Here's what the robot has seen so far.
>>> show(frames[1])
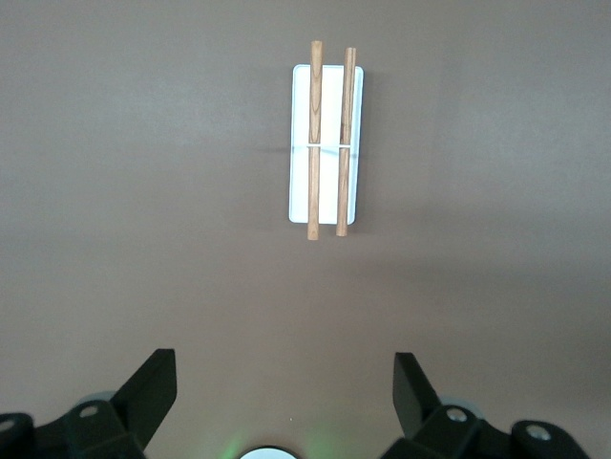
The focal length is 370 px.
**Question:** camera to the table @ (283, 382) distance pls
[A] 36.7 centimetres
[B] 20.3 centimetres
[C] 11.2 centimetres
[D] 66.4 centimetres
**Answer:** D

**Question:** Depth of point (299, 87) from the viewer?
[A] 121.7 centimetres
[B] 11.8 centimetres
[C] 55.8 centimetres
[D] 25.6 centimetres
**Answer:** C

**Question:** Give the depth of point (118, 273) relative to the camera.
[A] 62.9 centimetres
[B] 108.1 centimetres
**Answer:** A

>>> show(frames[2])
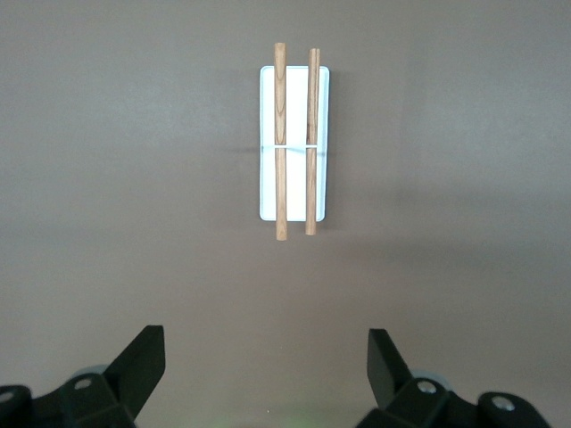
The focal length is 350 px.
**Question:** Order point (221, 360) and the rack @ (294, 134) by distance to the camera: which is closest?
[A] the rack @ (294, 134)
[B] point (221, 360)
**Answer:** A

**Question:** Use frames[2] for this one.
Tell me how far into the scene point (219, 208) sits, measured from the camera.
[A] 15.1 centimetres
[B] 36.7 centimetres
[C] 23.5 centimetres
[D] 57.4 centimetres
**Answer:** D

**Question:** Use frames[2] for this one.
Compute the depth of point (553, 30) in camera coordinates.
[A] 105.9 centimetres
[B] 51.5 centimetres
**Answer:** B

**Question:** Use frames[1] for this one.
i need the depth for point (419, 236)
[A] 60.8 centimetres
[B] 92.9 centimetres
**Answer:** A

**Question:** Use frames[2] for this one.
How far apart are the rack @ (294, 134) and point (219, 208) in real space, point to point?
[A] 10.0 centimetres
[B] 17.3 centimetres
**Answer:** B

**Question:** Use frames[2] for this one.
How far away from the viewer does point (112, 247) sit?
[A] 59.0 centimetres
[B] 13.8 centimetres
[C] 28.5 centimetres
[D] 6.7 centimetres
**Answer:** A

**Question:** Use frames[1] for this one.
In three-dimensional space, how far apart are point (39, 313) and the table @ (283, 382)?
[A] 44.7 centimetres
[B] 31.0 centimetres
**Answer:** A

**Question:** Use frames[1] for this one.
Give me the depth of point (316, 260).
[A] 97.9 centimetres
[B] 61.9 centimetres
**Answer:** B

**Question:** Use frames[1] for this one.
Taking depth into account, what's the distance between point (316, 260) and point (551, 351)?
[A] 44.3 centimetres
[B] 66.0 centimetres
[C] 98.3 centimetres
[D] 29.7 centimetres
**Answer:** A

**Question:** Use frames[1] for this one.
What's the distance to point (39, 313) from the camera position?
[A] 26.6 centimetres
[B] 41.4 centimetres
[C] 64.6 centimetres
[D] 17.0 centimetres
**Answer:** C

